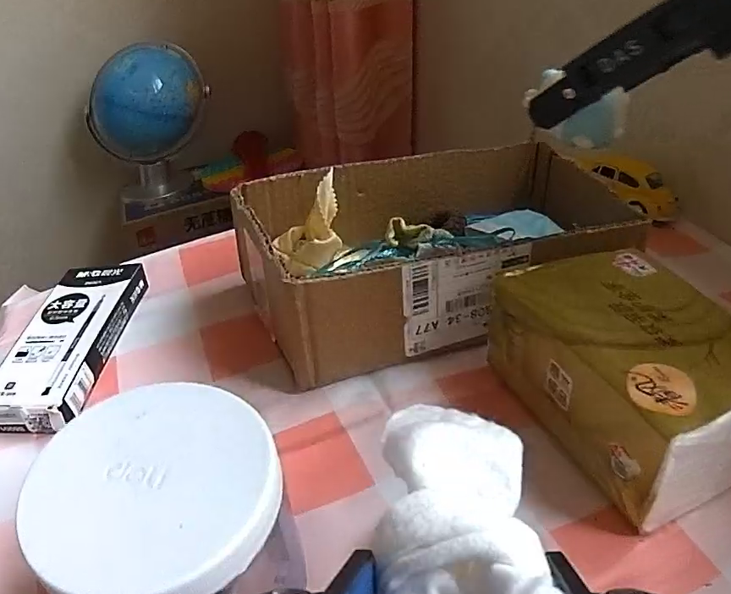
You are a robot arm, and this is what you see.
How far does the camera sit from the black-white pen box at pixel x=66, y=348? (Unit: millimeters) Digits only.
358
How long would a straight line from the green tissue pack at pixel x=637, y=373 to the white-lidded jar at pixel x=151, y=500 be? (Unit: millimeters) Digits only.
189
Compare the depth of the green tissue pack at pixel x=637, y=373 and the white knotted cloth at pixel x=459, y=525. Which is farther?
green tissue pack
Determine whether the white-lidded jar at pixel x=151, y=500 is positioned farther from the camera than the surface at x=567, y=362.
No
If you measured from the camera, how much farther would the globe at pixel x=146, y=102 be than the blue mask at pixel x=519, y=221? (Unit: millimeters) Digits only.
573
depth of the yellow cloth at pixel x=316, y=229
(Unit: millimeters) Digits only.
397
